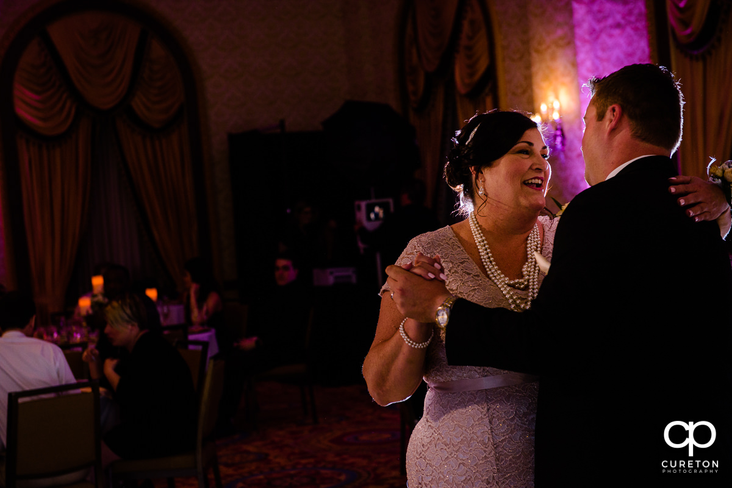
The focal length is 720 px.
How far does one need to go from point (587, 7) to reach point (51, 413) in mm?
4990

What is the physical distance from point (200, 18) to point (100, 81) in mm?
1447

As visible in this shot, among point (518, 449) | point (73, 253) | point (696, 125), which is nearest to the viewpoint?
point (518, 449)

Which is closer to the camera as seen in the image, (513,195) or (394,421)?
(513,195)

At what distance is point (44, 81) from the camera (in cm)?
848

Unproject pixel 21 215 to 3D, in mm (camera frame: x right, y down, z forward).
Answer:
(-3896, -317, 8172)

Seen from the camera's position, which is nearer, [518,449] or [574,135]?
[518,449]

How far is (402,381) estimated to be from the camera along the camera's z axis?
1.62 metres

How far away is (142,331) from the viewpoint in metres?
3.88

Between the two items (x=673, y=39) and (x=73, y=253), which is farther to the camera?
(x=73, y=253)

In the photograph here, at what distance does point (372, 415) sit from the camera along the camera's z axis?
19.4ft

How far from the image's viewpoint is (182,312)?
22.6ft

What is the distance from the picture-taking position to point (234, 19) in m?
9.09

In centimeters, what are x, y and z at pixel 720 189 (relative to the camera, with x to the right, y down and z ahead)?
(73, -11, 149)

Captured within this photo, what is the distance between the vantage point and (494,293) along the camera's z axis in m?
1.67

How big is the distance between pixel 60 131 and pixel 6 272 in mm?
1757

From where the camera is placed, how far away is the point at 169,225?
8.98m

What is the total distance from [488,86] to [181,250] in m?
4.39

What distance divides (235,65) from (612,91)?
813 cm

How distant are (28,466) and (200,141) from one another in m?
6.20

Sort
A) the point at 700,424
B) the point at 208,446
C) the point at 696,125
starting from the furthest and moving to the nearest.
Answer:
the point at 696,125 > the point at 208,446 > the point at 700,424

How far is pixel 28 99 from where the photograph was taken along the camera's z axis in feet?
27.4

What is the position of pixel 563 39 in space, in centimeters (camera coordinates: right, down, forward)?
(166, -172, 608)
